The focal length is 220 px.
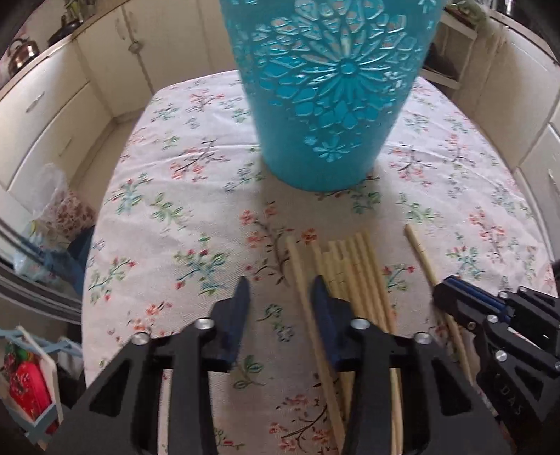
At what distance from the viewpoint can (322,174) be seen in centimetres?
14.4

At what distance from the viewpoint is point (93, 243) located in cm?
14.4

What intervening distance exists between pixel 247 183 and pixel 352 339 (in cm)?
13.5

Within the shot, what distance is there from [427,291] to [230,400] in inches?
5.65

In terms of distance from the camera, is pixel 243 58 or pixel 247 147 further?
pixel 247 147

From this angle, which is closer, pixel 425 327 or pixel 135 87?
pixel 425 327

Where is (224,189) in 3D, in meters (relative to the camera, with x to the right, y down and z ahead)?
(-0.043, -0.030, 0.165)

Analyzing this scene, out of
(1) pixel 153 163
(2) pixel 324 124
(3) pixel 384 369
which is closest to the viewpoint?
(3) pixel 384 369

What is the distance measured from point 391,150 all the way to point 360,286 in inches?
5.47

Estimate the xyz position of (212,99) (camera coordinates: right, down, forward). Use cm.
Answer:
(-8.6, -16.3, 23.4)

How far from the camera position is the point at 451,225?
142 millimetres

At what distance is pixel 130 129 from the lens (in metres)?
0.949

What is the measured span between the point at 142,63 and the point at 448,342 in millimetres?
1333

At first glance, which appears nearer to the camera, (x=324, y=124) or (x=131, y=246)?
(x=324, y=124)

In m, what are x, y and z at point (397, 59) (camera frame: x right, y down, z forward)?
(0.052, -0.074, 0.064)

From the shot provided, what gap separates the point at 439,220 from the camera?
0.476 feet

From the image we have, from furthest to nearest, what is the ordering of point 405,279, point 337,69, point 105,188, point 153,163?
point 105,188, point 153,163, point 405,279, point 337,69

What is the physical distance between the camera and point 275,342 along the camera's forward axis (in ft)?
0.369

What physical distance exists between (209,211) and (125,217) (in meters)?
0.082

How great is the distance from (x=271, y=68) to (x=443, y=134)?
24.3 centimetres

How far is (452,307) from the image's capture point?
0.096 meters

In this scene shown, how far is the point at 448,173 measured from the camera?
0.169 m

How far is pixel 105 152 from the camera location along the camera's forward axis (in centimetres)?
87.7
